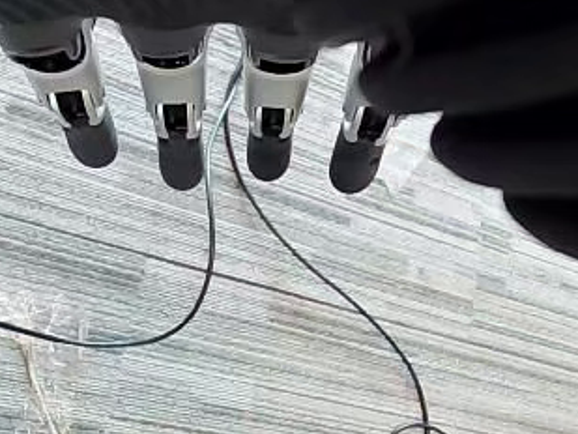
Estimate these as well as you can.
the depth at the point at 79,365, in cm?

62.6

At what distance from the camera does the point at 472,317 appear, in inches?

34.2

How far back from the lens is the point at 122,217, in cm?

66.9

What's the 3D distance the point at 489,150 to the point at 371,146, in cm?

9.2

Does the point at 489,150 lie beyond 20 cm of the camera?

No

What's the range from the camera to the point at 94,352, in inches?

25.0

